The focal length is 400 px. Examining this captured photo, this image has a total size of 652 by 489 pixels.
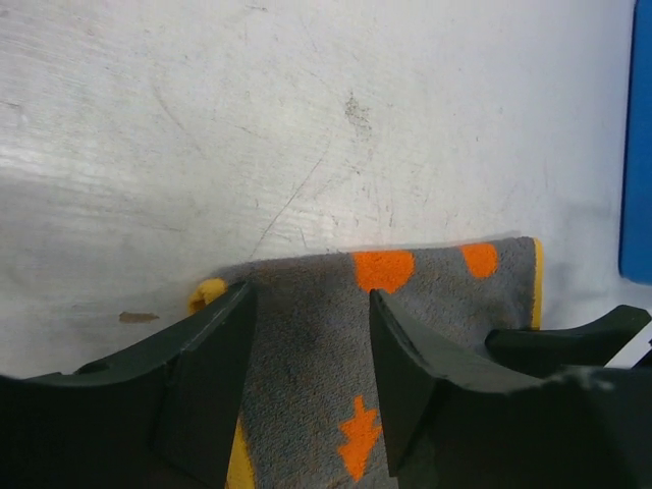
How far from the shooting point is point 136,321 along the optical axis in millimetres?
131

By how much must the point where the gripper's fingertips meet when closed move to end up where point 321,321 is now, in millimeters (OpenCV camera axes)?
(4, 14, 22)

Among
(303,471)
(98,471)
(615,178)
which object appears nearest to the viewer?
(98,471)

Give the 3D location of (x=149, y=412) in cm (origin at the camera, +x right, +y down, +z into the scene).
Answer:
(-2.8, 2.6, 6.3)

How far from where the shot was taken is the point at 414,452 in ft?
0.238

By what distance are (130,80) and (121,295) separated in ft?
0.226

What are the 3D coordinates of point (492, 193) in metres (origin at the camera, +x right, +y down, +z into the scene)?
(0.115, -0.038, 0.272)

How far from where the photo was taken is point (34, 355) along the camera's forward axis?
0.375 ft

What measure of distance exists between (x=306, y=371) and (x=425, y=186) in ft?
0.400

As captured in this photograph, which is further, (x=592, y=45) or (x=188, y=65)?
(x=592, y=45)

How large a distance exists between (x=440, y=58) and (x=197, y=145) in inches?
6.31

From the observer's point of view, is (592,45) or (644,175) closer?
(592,45)

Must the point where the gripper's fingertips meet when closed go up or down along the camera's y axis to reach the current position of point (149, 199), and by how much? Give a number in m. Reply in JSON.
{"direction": "up", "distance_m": 0.034}

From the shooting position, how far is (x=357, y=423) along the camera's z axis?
0.187 meters

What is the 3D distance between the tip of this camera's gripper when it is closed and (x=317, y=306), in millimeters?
21

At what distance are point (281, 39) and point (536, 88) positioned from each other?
0.238 meters

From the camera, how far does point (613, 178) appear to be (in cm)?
43.5

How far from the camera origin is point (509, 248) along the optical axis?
0.269 meters

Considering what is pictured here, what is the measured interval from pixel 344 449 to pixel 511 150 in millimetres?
231

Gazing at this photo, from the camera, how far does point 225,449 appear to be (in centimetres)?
10.9

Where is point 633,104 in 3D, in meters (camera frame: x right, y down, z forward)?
(0.353, -0.165, 0.452)

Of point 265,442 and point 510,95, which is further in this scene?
point 510,95

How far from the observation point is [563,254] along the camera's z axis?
356 millimetres

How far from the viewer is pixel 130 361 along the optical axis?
0.255ft

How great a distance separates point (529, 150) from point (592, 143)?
14.1cm

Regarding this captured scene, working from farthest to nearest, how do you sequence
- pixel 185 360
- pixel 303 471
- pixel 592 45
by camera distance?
1. pixel 592 45
2. pixel 303 471
3. pixel 185 360

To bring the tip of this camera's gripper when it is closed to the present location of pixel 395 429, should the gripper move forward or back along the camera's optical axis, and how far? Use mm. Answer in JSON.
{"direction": "back", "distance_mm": 61}
